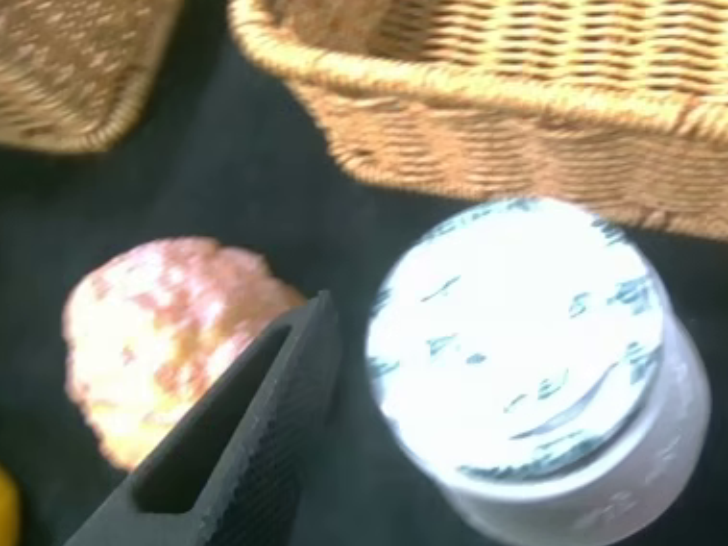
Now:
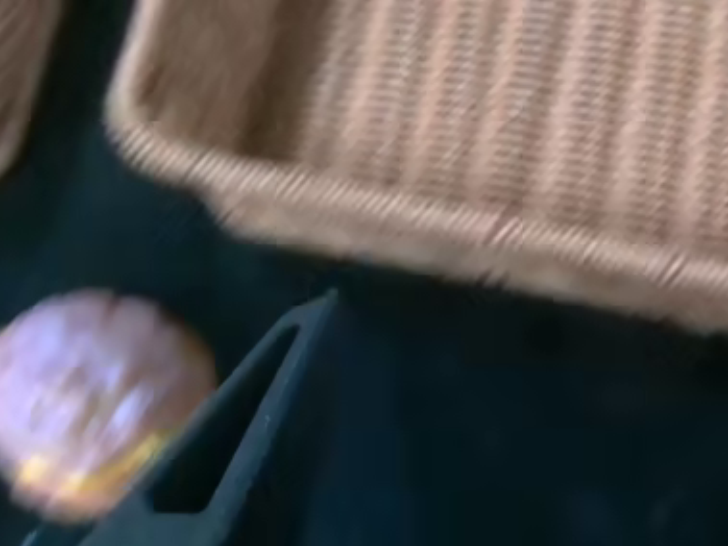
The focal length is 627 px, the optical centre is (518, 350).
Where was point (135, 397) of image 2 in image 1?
[232, 342]
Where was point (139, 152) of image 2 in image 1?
[256, 52]
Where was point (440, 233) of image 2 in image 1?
[611, 122]
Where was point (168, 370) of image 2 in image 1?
[274, 316]
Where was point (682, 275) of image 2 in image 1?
out of view
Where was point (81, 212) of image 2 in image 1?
[195, 167]
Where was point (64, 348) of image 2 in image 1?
[162, 282]
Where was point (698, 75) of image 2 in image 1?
out of view
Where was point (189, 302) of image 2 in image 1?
[300, 258]
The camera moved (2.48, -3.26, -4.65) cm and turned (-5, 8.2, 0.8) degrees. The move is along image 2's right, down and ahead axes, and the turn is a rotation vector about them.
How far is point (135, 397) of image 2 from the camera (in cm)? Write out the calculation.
Match in image 1: (232, 342)
Lens distortion: small
Corrected for the turn = (232, 342) rotated by (5, -8.2, -0.8) degrees = (113, 289)
Shift in y = 289 - 397 = -108 px
Pixels from centre = 289 - 350 = -61 px
Depth = (focal length * move down - pixels from centre * move ahead) / shift = (627 * (-3.26) - (-61) * (-4.65)) / (-108) = (-2044.02 - 283.65) / (-108) = -2327.67 / (-108) = 21.6 cm
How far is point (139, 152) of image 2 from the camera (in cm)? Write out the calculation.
Match in image 1: (256, 52)
Lens distortion: small
Corrected for the turn = (256, 52) rotated by (5, -8.2, -0.8) degrees = (121, -40)
Shift in y = -40 - 152 = -192 px
Pixels from centre = -40 - 350 = -390 px
Depth = (focal length * move down - pixels from centre * move ahead) / shift = (627 * (-3.26) - (-390) * (-4.65)) / (-192) = (-2044.02 - 1813.5) / (-192) = -3857.52 / (-192) = 20.1 cm
